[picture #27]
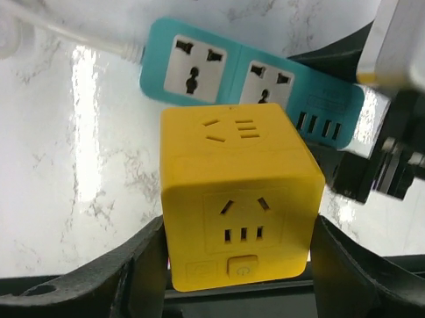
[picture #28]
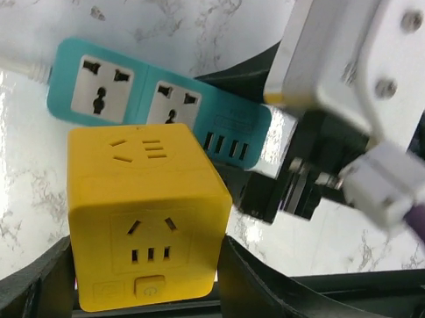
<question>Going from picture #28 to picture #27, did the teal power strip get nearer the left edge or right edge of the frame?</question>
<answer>right edge</answer>
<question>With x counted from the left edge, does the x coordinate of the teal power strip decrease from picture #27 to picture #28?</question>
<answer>yes</answer>
